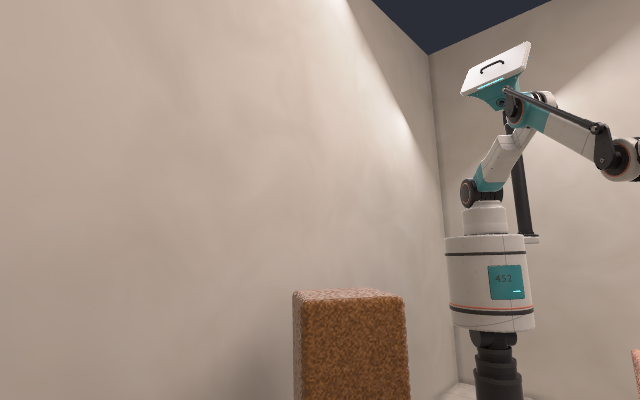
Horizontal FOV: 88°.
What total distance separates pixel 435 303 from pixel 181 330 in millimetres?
1776

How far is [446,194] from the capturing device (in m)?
2.56

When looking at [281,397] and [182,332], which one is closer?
[182,332]

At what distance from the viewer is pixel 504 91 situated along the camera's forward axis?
3.307 ft

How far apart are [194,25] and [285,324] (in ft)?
3.74

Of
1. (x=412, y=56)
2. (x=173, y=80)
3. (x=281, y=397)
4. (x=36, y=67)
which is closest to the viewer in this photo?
(x=36, y=67)

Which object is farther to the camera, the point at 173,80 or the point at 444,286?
the point at 444,286

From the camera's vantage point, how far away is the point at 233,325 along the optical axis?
3.661 feet

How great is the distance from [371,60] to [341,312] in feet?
5.70

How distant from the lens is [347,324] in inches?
30.54

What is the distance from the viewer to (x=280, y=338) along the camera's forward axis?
1253 millimetres

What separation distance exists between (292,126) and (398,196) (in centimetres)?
92.5

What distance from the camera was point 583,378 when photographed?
190.8cm

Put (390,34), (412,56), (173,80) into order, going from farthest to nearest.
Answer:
(412,56) → (390,34) → (173,80)

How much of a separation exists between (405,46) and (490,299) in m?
1.99

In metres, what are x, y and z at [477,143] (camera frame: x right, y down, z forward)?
(1.161, -0.416, 2.447)

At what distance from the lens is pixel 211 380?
1034 mm

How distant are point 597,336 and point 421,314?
96.1 centimetres

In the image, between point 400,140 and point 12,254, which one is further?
point 400,140

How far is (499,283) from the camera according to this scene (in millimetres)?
1176

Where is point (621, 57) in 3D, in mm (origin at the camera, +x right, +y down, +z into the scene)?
(1769, -836, 1948)

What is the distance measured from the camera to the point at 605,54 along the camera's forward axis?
2000 millimetres

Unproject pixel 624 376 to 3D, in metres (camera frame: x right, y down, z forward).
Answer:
(1.647, 0.955, 1.796)
